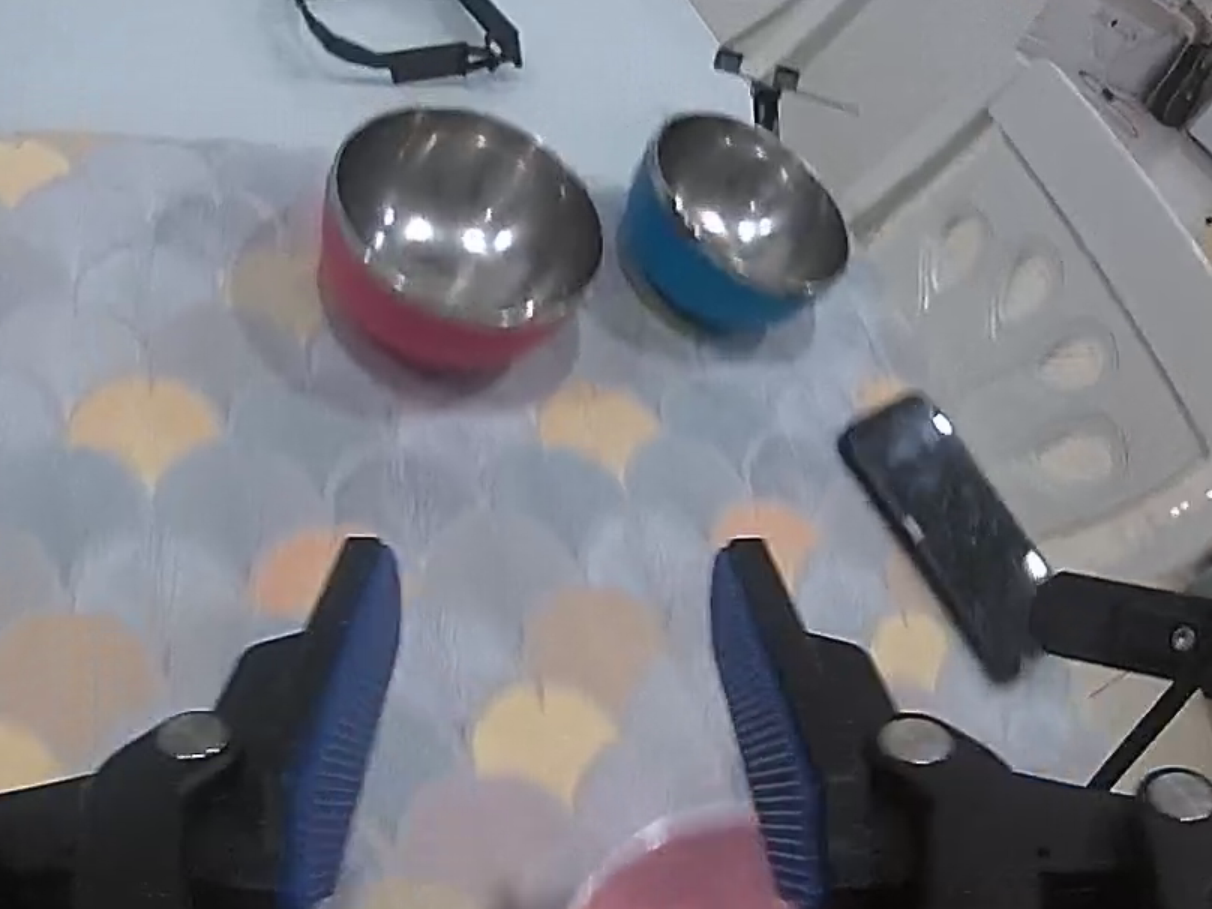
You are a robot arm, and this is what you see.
> As the camera sees it, how much left or right, up or down, and forward or back does the black phone seen at [927, 486] need to travel to get to the blue bowl seen at [752, 201]?
left 8.7cm, up 14.9cm, forward 3.8cm
> Is a gripper opening of 25cm too small to fit around the blue bowl seen at [752, 201]?
no
